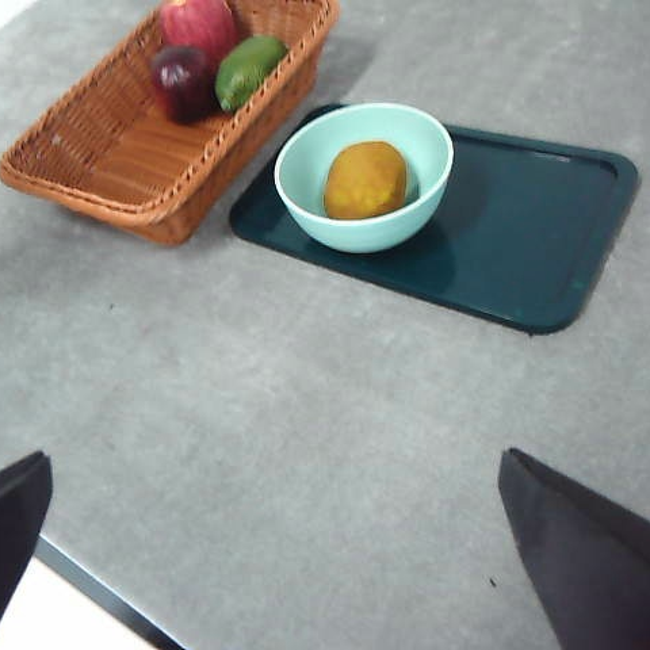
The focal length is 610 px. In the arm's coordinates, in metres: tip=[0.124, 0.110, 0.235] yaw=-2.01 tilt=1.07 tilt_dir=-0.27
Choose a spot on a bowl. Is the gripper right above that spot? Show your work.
Bowl: pixel (419, 136)
Where the gripper would land: below the picture
Offset right in the picture ≈ 0.056 m
Offset up in the picture ≈ 0.319 m
Picture right, in the arm's axes = (cos(yaw), sin(yaw)) = (cos(-2.01), sin(-2.01)) = (-0.425, -0.905)
Picture up, in the arm's axes = (-sin(yaw), cos(yaw)) = (0.905, -0.425)
Move = offset right × picture right + offset up × picture up = 0.056 × (-0.425, -0.905) + 0.319 × (0.905, -0.425) = (0.265, -0.186) m
New position = tip + move = (0.124, 0.110) + (0.265, -0.186) = (0.389, -0.076) m
Length of the move = √(0.265² + (-0.186)²) = 0.324 m
Lined up (within 0.02 m)? 0.324 ≥ 0.02, so no
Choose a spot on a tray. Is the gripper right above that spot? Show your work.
Tray: pixel (517, 237)
Where the gripper would land: below the picture
Offset right in the picture ≈ 0.107 m
Offset up in the picture ≈ 0.254 m
Picture right, in the arm's axes = (cos(yaw), sin(yaw)) = (cos(-2.01), sin(-2.01)) = (-0.425, -0.905)
Picture up, in the arm's axes = (-sin(yaw), cos(yaw)) = (0.905, -0.425)
Move = offset right × picture right + offset up × picture up = 0.107 × (-0.425, -0.905) + 0.254 × (0.905, -0.425) = (0.184, -0.205) m
New position = tip + move = (0.124, 0.110) + (0.184, -0.205) = (0.308, -0.095) m
Length of the move = √(0.184² + (-0.205)²) = 0.275 m
Lined up (within 0.02 m)? 0.275 ≥ 0.02, so no
